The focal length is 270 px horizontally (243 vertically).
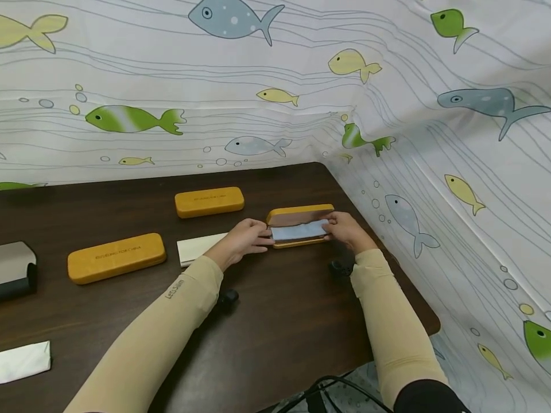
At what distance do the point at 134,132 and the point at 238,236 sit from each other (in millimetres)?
318

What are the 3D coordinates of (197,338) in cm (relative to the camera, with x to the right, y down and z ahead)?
(-13.6, 25.7, 46.6)

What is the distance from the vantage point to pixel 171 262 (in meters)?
0.553

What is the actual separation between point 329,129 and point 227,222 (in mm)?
385

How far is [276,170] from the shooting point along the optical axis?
0.859m

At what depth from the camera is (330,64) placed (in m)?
0.544

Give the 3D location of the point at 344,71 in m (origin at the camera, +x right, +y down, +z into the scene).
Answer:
(0.150, -0.326, 0.574)

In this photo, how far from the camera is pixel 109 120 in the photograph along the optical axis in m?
0.500

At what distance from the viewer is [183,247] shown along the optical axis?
54.6 centimetres

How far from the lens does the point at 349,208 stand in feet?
2.474

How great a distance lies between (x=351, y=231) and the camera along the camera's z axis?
1.812 ft

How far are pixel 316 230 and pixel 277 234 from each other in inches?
3.87

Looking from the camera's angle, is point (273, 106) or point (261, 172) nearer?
point (273, 106)

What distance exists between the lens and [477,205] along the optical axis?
1.481ft

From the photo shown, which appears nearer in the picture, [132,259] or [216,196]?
[132,259]

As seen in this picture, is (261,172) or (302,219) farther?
(261,172)

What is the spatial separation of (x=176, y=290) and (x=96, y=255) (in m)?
0.218

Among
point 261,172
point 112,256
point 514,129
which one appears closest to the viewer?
point 514,129

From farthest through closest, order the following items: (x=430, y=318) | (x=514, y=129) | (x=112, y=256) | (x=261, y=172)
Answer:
(x=261, y=172) > (x=430, y=318) > (x=112, y=256) > (x=514, y=129)

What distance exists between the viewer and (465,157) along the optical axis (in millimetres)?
459

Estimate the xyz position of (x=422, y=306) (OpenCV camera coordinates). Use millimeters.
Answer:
(329, 248, 591)

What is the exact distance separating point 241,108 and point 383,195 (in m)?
0.406

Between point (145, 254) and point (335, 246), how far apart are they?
0.426m
